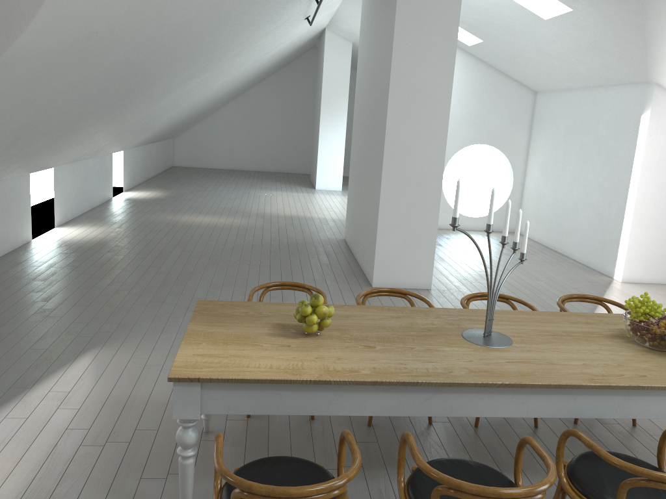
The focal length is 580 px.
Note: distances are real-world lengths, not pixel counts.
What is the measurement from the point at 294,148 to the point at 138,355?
15.2 meters

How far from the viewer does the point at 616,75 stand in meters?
7.67

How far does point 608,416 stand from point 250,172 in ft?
54.6

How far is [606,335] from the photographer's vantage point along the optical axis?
3.24 metres

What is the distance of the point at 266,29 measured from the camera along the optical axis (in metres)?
8.58

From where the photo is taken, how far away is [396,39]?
20.3 feet

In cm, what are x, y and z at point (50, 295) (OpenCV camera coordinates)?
(-277, 62, 565)

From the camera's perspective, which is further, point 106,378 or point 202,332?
point 106,378

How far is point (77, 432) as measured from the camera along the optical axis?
3.35m

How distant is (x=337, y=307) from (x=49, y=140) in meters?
4.56

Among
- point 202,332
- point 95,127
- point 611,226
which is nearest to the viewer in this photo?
point 202,332

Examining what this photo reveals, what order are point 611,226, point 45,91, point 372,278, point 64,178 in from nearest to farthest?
point 45,91, point 372,278, point 611,226, point 64,178

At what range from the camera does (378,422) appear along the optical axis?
3694mm

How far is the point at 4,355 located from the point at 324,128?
1165 centimetres

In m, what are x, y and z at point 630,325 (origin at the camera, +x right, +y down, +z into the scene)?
(1.57, 0.49, 3.04)

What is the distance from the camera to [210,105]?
50.8ft

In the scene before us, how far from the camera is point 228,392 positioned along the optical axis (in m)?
2.46

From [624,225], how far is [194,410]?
6993 millimetres

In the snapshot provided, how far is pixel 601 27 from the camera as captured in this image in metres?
6.49

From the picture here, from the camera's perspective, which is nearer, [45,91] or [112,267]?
[45,91]

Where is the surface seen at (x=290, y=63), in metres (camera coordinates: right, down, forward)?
(-1.38, -5.44, 18.64)

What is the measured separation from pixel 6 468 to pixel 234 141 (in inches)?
653
